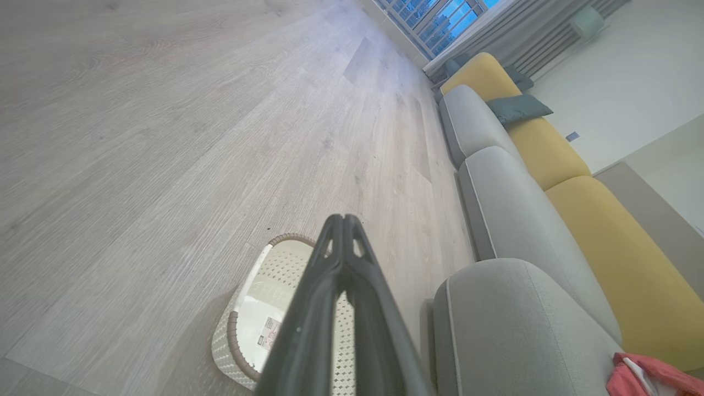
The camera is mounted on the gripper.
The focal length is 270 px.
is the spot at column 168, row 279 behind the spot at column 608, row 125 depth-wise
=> no
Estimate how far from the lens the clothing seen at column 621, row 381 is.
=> Roughly 0.502 m from the viewpoint.
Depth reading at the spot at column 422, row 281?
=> Somewhere near 0.947 m.
